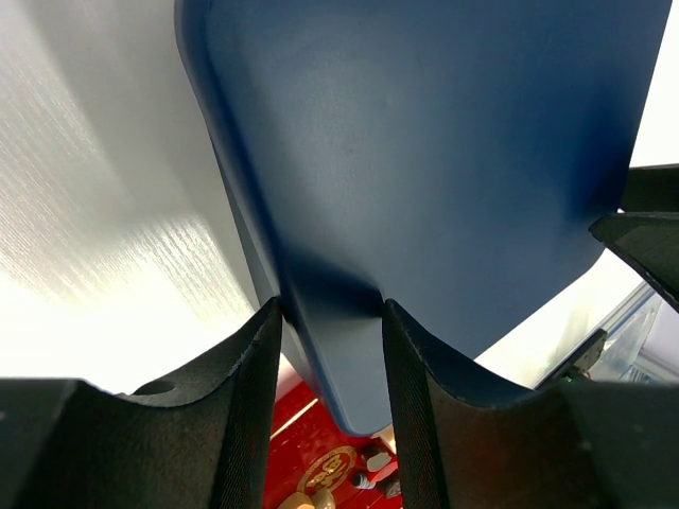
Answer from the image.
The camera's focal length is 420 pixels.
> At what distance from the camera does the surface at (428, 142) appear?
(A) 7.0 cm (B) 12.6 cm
B
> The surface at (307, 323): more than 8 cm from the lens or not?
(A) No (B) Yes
B
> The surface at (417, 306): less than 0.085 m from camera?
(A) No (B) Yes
A
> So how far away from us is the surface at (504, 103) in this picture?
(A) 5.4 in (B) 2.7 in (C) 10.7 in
A
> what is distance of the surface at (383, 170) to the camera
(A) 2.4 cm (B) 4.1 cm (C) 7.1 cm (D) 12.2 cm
D
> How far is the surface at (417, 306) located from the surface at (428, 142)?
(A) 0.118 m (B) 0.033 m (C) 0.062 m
C
